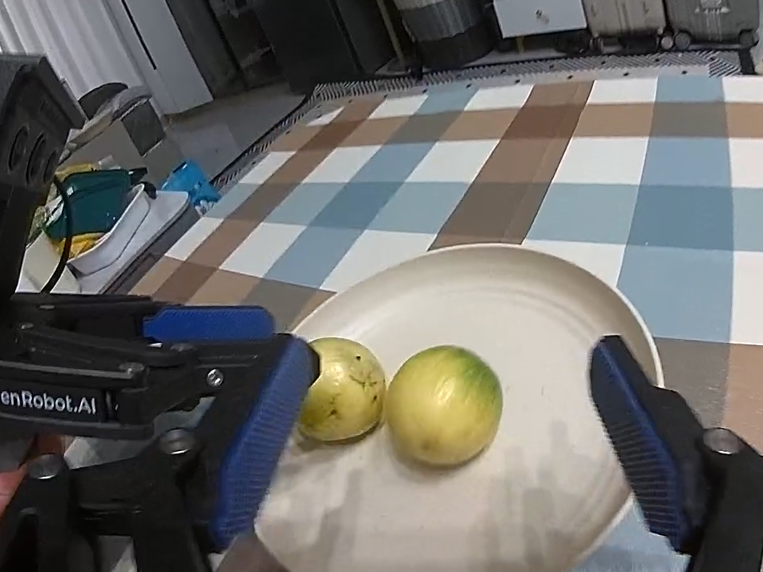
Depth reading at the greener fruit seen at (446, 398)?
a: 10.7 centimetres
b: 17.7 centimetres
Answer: b
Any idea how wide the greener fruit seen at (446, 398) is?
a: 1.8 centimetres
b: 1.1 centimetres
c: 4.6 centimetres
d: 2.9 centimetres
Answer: c
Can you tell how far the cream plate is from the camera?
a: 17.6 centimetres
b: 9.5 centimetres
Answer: a
